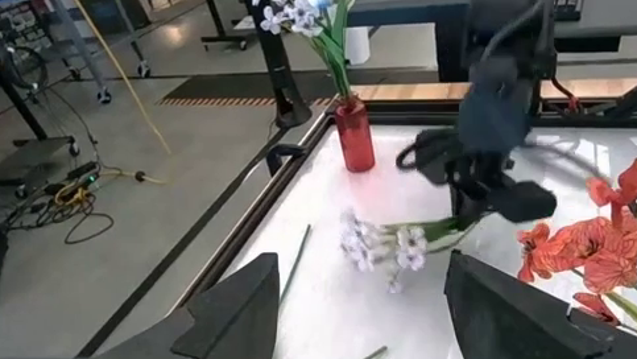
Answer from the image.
Relative to my fingertips, how far to the side is the green stem located at (381, 350)?
A: left: 2.0 inches
B: right: 2.0 inches
B
How far ahead along the tool axis is the green stem located at (381, 350) from the TCP?
A: 5.3 inches
B: 7.7 inches
C: 11.1 inches
C
